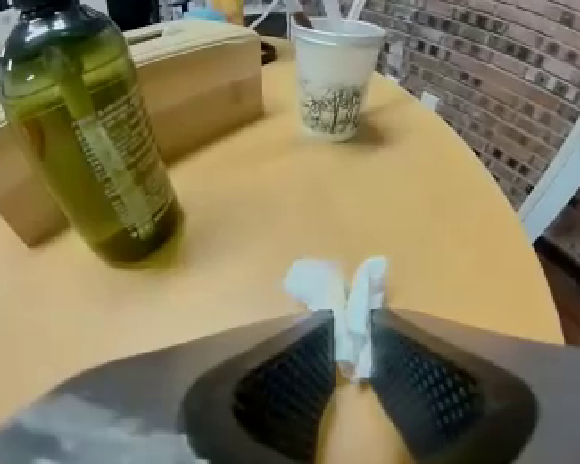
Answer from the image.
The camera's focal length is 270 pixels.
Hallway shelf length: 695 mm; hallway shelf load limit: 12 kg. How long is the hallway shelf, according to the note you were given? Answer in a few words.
695 mm
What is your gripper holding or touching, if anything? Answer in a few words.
A crumpled white tissue
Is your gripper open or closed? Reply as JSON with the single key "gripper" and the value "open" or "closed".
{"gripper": "closed"}
Tell me the distance from the camera to the paper cup seen at column 339, row 81. Measure in m. Use a full sentence.
The range from the camera to the paper cup seen at column 339, row 81 is 0.183 m.
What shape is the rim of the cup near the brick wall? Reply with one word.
Round
What's the camera depth reading for the point at column 505, row 254 (m)? Use a full sentence.
Along the camera's viewing axis, the point at column 505, row 254 is 0.150 m out.
